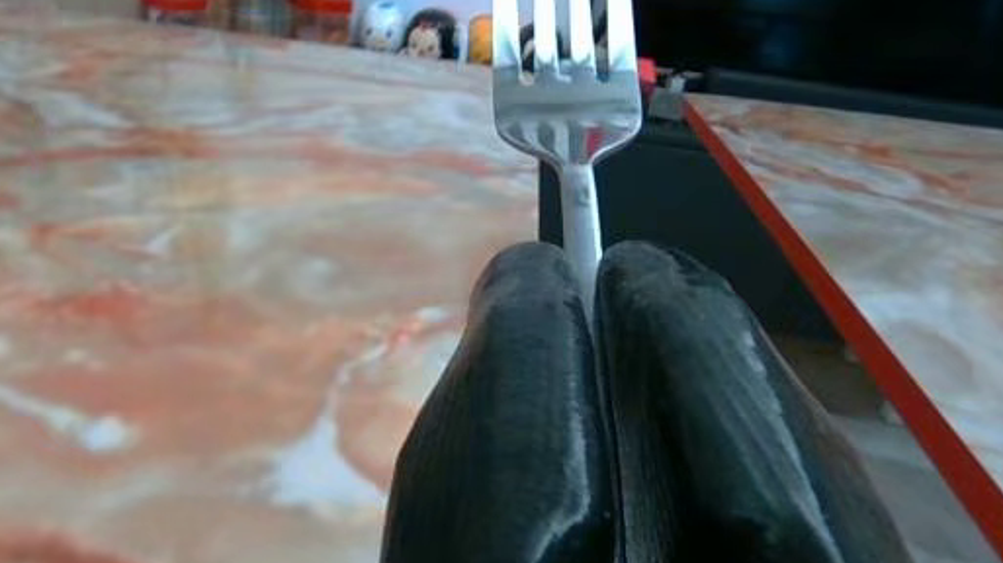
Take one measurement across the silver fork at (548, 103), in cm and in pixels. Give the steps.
Actual size ~ 2.3 cm
Endpoints: (495, 108), (638, 95)
Size in the image = sqrt((638 - 495)**2 + (108 - 95)**2) = 144 px
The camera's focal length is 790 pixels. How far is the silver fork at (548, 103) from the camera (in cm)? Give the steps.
Distance from the camera = focal length * actual size / size in the image = 790 * 2.3 / 144 = 12.6 cm
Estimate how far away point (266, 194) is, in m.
0.430
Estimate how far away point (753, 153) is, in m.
0.703
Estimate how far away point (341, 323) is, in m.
0.302
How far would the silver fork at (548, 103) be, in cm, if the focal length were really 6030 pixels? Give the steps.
Distance from the camera = focal length * actual size / size in the image = 6030 * 2.3 / 144 = 96.3 cm
